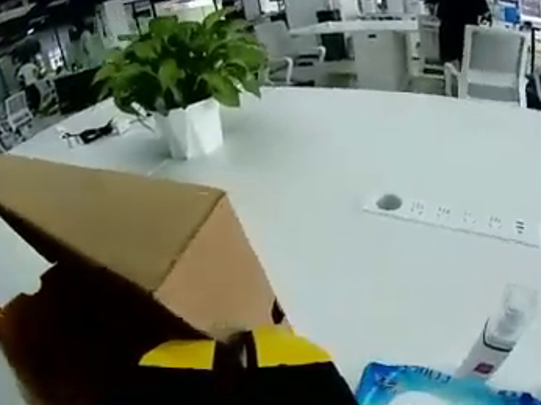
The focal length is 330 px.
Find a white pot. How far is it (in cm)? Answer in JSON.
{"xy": [193, 130], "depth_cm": 70.6}
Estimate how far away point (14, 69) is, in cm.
499.5
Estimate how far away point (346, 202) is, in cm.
48.7
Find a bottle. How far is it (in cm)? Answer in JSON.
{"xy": [494, 355], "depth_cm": 15.9}
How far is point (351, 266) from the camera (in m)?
0.375
